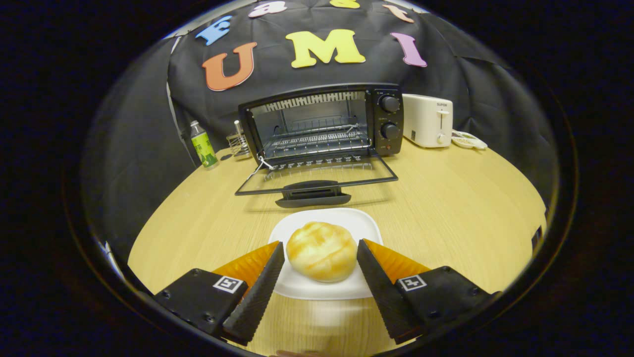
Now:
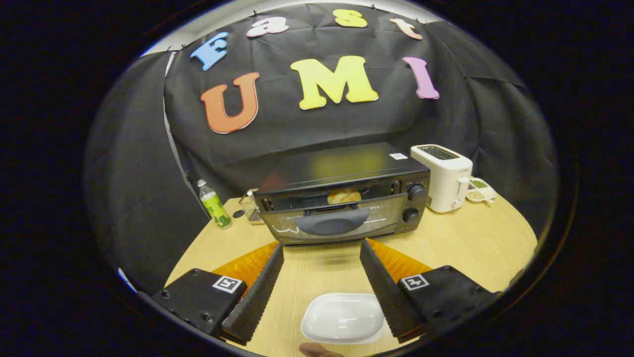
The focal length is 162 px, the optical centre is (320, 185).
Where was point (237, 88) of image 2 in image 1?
[236, 55]
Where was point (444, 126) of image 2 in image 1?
[433, 91]
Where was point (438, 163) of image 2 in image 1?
[417, 97]
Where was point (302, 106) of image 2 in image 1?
[294, 65]
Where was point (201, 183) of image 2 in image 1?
[193, 123]
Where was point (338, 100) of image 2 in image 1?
[327, 61]
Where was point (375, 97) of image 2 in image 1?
[362, 60]
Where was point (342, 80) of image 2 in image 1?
[331, 46]
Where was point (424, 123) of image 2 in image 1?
[411, 85]
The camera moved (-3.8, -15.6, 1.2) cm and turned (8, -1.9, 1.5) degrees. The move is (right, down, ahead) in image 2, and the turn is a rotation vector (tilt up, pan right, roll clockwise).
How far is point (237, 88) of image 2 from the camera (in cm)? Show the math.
Same point in image 1: (236, 55)
Lens distortion: too large to triangulate
Depth ~ 53.3 cm
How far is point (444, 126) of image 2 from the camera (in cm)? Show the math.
Same point in image 1: (433, 91)
Lens distortion: too large to triangulate
Depth ~ 60.4 cm
